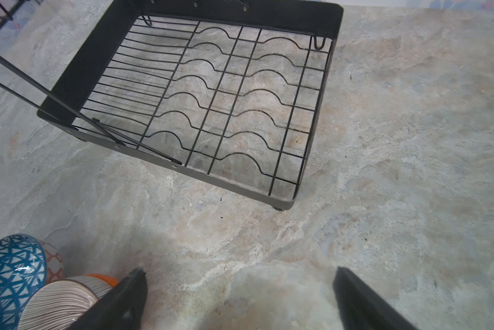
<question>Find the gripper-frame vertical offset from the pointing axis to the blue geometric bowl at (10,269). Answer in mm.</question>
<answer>down by 150 mm</answer>
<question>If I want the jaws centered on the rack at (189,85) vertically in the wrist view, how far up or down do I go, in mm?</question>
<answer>up by 46 mm</answer>
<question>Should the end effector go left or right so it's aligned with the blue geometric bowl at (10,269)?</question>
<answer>left</answer>
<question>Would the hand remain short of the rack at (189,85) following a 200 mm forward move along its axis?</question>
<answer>yes</answer>
